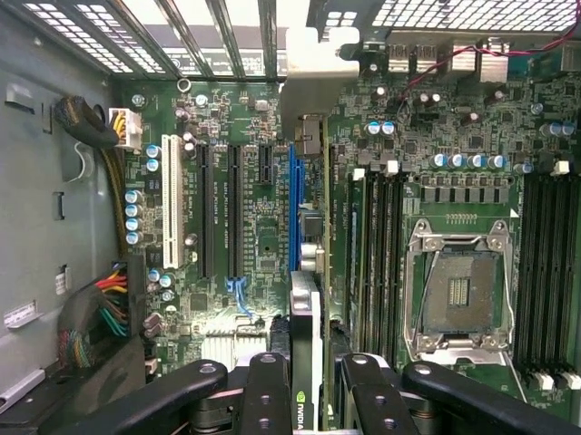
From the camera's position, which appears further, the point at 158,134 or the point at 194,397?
the point at 158,134

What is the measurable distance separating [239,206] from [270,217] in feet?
0.073

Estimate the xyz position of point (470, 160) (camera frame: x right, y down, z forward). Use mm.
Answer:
(122, -41, 239)

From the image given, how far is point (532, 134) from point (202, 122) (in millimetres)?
227

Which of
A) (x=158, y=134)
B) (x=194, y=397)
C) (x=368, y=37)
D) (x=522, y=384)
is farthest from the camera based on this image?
(x=522, y=384)

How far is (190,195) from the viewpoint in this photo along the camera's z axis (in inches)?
9.51

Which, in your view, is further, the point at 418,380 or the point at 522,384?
the point at 522,384

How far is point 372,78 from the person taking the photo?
0.781 feet

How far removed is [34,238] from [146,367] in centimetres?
12.3

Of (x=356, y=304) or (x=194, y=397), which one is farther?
(x=356, y=304)

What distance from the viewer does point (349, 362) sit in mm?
106

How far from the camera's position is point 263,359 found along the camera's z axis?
10.8cm

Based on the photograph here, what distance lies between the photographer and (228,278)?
244 mm

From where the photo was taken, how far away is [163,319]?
24.8 cm

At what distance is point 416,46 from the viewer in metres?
0.222

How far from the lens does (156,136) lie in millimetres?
238

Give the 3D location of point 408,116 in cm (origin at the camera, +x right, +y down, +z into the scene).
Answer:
(8.1, -7.1, 24.1)

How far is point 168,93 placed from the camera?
0.236 m

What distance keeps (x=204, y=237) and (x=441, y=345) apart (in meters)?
0.181

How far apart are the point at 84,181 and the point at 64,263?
49 mm

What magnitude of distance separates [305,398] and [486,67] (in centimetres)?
21.0

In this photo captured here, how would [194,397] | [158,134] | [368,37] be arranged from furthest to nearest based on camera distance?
[158,134]
[368,37]
[194,397]

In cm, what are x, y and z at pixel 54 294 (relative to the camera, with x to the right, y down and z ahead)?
(-11.9, 3.7, 17.8)
